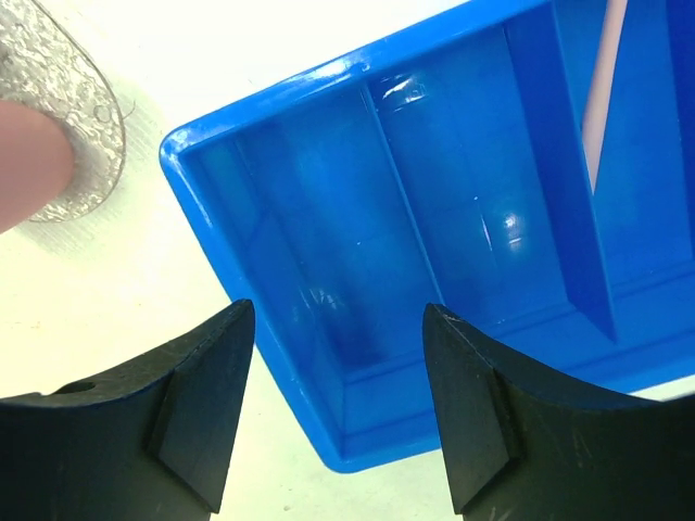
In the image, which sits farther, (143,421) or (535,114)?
(535,114)

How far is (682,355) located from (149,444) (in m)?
0.248

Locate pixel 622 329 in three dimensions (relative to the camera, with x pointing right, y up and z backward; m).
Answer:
(0.160, -0.041, -0.244)

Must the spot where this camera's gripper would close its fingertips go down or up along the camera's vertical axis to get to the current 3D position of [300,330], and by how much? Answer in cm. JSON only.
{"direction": "down", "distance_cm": 2.2}

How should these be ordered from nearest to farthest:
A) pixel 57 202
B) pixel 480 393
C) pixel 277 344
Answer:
pixel 480 393 → pixel 277 344 → pixel 57 202

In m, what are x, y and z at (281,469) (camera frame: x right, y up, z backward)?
(-0.052, -0.174, -0.351)

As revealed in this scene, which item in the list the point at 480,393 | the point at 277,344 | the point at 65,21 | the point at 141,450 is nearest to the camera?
the point at 141,450

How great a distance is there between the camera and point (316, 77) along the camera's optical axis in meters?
0.163

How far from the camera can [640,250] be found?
0.893 ft

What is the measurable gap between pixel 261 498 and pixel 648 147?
38.7 cm

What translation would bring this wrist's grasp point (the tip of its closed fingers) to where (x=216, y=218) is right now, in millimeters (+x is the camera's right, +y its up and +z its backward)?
(-54, 37, -39)

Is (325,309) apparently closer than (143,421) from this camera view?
No

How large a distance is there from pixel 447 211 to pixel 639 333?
0.127 m

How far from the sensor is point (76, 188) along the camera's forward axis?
10.49 inches

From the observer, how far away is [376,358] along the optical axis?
0.992 feet

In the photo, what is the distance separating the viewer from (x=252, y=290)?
20.1 cm

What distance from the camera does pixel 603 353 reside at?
23.4 centimetres

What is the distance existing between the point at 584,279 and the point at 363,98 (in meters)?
0.165

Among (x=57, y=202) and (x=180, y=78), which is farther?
(x=57, y=202)

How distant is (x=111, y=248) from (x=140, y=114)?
0.091m

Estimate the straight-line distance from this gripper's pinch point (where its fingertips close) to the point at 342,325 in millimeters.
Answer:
147

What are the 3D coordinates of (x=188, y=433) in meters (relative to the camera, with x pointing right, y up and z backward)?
(-0.032, -0.036, -0.087)

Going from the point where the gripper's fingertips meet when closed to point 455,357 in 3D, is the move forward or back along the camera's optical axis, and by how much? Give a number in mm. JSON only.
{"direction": "back", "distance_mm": 41}

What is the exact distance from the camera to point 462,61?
23.6cm

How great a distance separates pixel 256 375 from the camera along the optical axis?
1.038ft

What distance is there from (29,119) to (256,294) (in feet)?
0.505

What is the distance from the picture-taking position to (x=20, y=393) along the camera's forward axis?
1.067 ft
